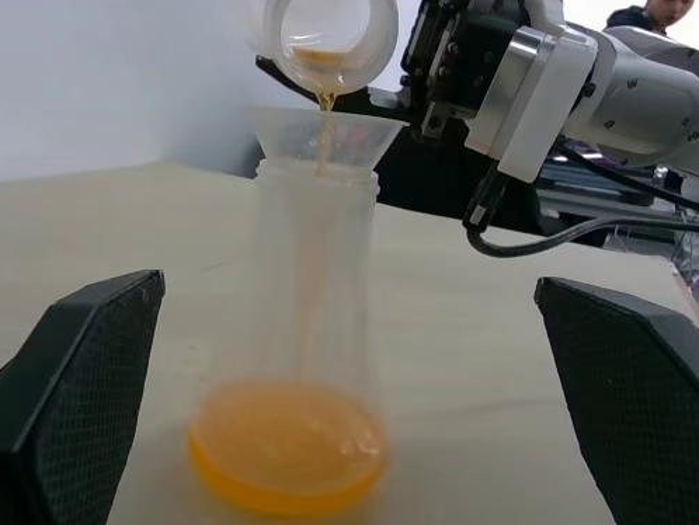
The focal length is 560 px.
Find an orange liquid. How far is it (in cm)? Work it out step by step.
Position in the image: (265, 465)
Opposite edges: (188, 442), (384, 453)
Size in pixels = √((384 - 188)² + (453 - 442)²) = 196 px
Physical size ≈ 9.0 cm
Depth = focal length × physical size / size in pixels = 560 × 9.0 / 196 = 25.7 cm
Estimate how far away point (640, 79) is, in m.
0.233
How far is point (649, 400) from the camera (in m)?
0.070
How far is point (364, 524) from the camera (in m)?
0.228
